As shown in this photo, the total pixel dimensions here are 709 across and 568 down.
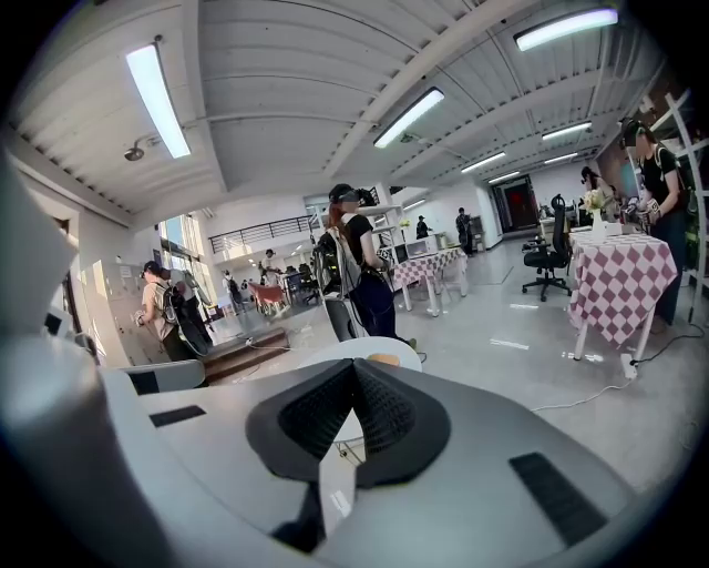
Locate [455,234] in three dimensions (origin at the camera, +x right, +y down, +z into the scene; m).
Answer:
(3.087, -1.449, 4.588)

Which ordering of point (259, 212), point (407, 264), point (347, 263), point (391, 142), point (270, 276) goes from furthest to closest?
point (259, 212) → point (270, 276) → point (391, 142) → point (407, 264) → point (347, 263)

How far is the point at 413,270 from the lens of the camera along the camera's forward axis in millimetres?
2047

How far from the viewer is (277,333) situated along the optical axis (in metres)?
2.417

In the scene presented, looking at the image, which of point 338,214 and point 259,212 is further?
point 259,212

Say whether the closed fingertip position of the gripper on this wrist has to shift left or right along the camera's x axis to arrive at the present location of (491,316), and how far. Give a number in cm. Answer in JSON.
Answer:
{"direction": "right", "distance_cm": 150.8}

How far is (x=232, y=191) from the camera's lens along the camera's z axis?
2.210 meters

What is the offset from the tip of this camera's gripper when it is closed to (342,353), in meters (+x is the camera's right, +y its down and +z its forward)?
(-0.047, 0.252, 0.568)

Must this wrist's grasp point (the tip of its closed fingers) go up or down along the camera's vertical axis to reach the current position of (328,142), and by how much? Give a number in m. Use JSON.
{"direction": "up", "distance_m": 2.238}

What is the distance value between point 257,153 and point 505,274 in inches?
176.81

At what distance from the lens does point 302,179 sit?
112.26 inches

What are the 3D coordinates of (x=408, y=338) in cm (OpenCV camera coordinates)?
(57.5, 62.7, 172.5)

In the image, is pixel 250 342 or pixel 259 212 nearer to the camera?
pixel 250 342

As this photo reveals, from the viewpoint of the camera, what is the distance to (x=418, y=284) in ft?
11.282

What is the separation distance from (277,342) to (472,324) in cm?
259.6

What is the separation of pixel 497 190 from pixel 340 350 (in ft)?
23.319

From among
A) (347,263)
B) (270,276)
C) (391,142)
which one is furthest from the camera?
(270,276)

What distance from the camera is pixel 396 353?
568mm

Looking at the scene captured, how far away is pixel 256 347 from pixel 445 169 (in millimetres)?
6099

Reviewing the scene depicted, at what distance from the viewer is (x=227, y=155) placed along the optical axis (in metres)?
1.595

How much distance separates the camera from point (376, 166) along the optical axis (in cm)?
332.5

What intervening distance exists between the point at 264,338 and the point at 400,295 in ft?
8.302

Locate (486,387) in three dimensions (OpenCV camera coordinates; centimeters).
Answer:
(85.3, 69.0, 80.7)

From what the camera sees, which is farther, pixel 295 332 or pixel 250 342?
pixel 295 332

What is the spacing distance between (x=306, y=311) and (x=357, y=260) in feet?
7.691

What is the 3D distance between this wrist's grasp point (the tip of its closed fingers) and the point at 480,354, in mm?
1538

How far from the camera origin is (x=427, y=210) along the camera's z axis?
4.774 meters
